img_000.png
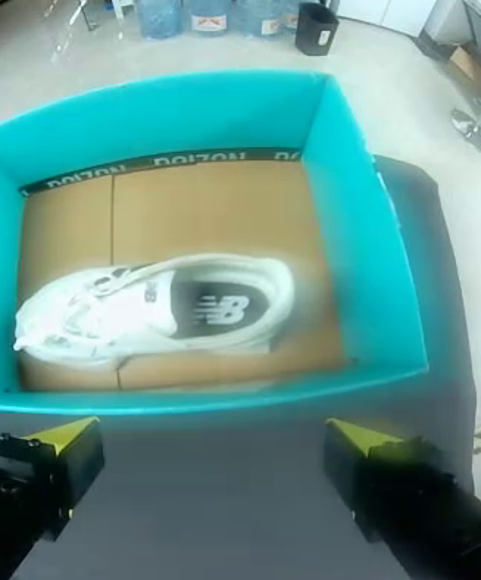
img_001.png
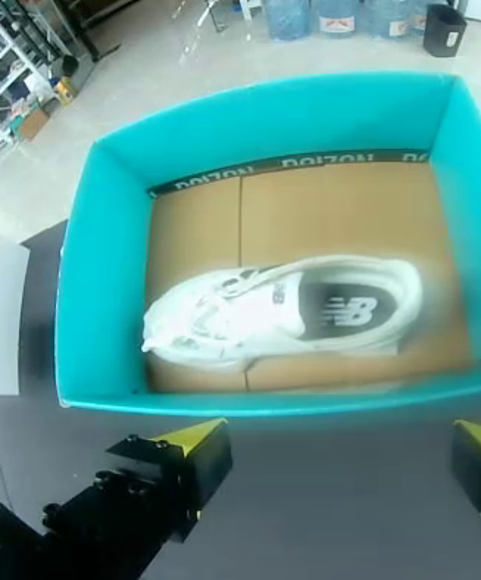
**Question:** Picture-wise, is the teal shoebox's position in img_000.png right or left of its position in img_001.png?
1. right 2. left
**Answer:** 2. left

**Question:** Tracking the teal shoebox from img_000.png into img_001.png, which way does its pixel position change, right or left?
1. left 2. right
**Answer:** 2. right

